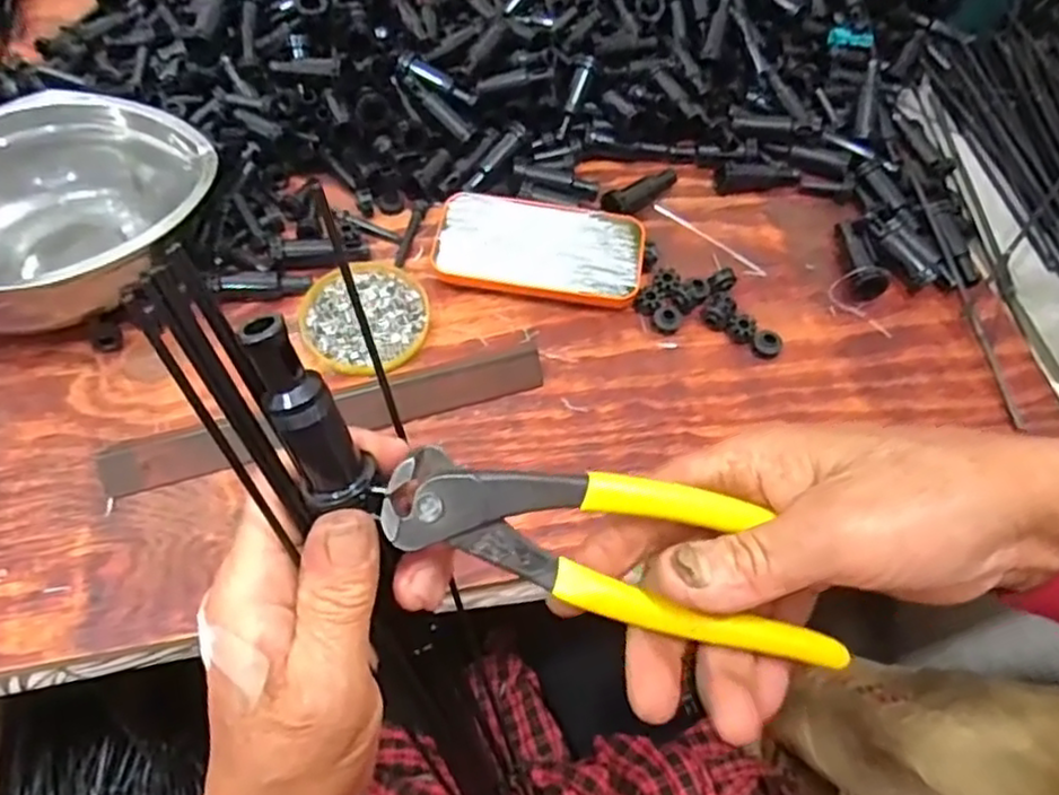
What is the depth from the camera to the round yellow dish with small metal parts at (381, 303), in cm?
50.2
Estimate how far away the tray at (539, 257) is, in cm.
52.7
